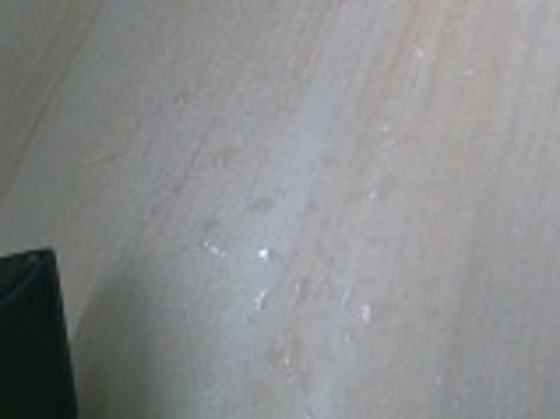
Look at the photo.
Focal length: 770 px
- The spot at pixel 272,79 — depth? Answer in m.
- Close to 0.12 m.
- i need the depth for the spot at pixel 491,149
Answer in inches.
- The spot at pixel 491,149 sits about 4 in away.
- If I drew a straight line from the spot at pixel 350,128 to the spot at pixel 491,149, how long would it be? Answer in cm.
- Somewhere around 2 cm.
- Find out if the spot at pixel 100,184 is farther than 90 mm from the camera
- Yes.
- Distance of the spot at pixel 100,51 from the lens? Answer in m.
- Around 0.13 m.
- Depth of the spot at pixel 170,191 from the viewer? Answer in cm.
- Somewhere near 11 cm.
